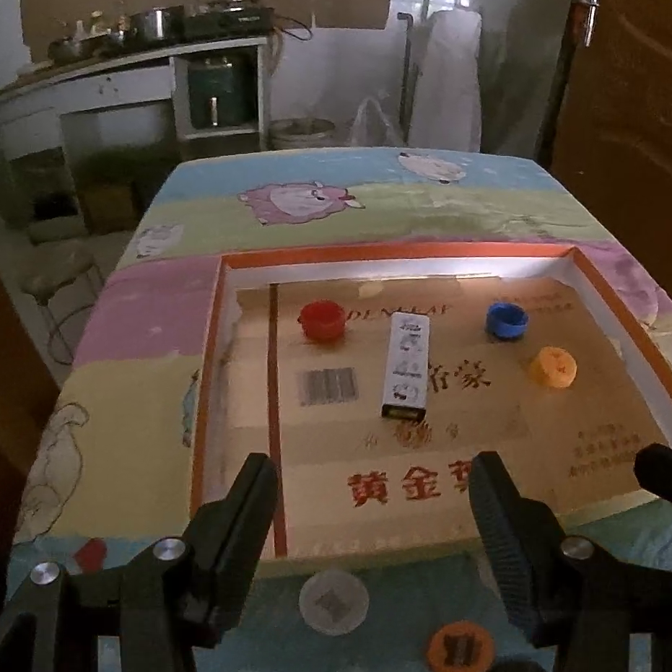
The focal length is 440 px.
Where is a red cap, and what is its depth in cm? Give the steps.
Position in the image: (322, 320)
Endpoints: (298, 323), (346, 323)
Apparent span = 346 - 298 = 48 px
Physical span ≈ 3.2 cm
Depth = focal length × physical span / apparent span = 440 × 3.2 / 48 = 29.3 cm
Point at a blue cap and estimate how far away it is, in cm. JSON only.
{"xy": [506, 320], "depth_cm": 31.4}
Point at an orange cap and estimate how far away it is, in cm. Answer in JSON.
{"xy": [553, 367], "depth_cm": 27.3}
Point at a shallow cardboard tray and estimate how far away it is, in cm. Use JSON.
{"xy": [214, 348], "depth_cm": 26.2}
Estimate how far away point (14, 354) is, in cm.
20.7
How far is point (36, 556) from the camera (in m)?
0.165
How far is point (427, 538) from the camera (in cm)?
20.4
